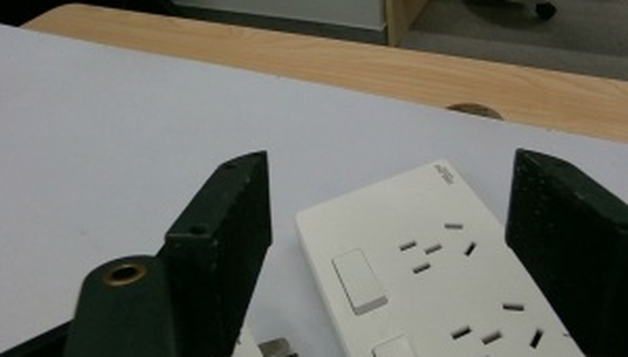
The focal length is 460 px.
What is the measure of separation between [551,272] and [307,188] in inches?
7.46

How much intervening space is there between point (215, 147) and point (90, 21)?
34.2 cm

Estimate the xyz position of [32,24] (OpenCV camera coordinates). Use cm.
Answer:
(-33.7, -18.7, 56.3)

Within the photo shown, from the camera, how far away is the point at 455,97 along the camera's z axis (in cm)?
33.9

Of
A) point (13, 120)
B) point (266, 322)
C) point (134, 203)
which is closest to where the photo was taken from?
point (266, 322)

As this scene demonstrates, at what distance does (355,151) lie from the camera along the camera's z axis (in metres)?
0.284

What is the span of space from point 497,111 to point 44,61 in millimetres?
410

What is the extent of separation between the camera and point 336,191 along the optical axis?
0.864 ft

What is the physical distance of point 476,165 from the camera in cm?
25.9

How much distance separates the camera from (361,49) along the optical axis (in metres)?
0.410

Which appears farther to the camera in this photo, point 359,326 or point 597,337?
point 359,326

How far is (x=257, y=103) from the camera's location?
13.30 inches

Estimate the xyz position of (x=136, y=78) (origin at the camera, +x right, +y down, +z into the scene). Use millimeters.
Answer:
(-148, -85, 392)

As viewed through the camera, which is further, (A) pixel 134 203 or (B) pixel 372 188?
(A) pixel 134 203

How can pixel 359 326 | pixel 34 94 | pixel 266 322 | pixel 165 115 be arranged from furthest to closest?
pixel 34 94 → pixel 165 115 → pixel 266 322 → pixel 359 326

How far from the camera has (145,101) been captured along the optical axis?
365 millimetres

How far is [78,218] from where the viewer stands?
0.284m

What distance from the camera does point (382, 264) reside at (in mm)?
195

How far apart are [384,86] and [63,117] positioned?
0.253 m

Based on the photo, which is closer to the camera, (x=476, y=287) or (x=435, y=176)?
(x=476, y=287)

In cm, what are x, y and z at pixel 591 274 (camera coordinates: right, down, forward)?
(4.7, 1.6, 7.4)

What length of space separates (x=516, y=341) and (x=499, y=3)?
69.31 inches

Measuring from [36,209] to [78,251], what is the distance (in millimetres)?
55
